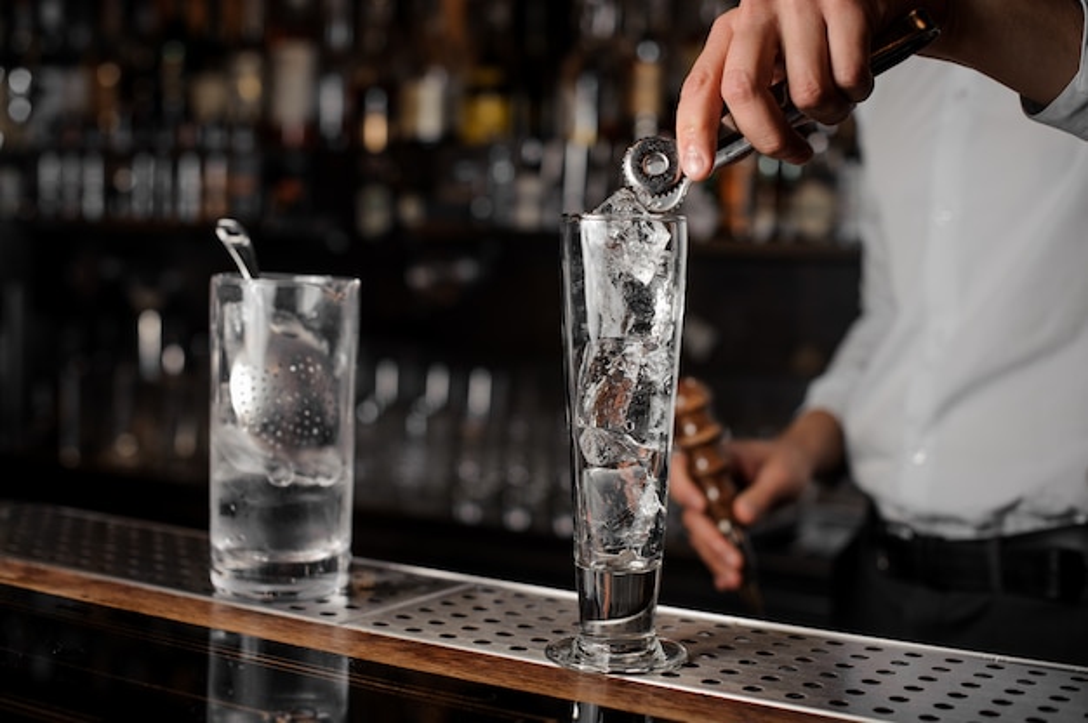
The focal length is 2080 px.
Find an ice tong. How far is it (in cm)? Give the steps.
Position in the image: (734, 146)
Edges: (633, 188), (939, 28)
Size in pixels = sqrt((939 - 633)^2 + (188 - 28)^2) = 345 px
True size: about 16.7 cm
Depth = focal length * true size / size in pixels = 2080 * 16.7 / 345 = 100.7 cm
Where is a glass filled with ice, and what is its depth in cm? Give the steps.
Position in the image: (621, 426)
Edges: (617, 669), (624, 207)
Size in pixels = sqrt((624 - 617)^2 + (669 - 207)^2) = 462 px
True size: about 21.9 cm
Depth = focal length * true size / size in pixels = 2080 * 21.9 / 462 = 98.6 cm
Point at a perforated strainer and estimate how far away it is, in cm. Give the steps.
Position in the image: (280, 353)
Edges: (237, 221), (301, 449)
Size in pixels = sqrt((301 - 237)^2 + (449 - 221)^2) = 237 px
True size: about 12.7 cm
Depth = focal length * true size / size in pixels = 2080 * 12.7 / 237 = 111.5 cm
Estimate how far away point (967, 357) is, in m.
1.512
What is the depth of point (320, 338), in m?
1.121
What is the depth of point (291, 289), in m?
1.110
